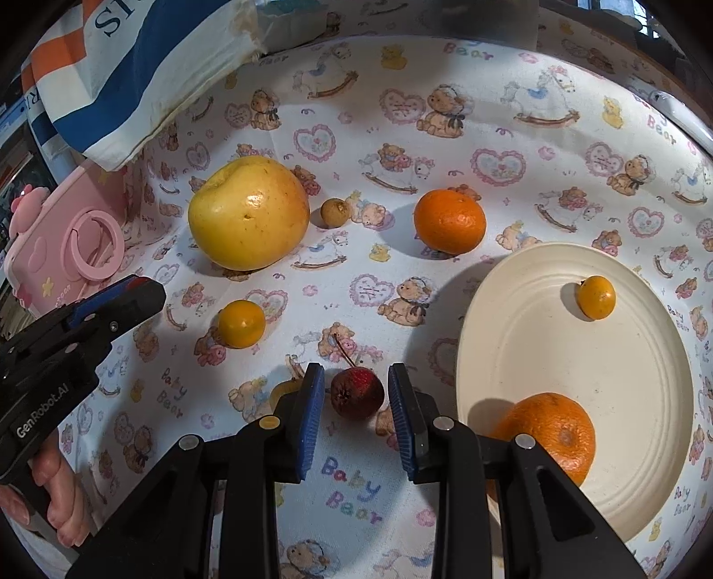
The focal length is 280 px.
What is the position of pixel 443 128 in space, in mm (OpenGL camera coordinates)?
(53, 105, -137)

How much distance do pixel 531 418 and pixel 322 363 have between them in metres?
0.110

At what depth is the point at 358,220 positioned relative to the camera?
217 mm

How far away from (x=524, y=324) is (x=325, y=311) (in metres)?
0.123

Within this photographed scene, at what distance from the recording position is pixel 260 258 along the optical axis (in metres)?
0.175

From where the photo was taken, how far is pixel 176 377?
153 mm

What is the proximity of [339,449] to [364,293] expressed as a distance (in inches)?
3.78

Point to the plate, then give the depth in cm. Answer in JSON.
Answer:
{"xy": [575, 356], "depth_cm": 12.2}

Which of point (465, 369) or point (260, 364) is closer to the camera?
point (465, 369)

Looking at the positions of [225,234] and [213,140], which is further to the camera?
[213,140]

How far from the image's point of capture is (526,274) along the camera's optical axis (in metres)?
0.148

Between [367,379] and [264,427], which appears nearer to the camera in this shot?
[264,427]

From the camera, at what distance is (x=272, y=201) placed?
0.158m

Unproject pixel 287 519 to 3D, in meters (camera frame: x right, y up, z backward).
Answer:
(-0.034, -0.109, -0.100)

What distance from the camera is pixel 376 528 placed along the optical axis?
3.73 inches

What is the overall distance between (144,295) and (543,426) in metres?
0.189

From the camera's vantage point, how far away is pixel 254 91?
0.487 ft

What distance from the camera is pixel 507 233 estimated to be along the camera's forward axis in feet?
0.599
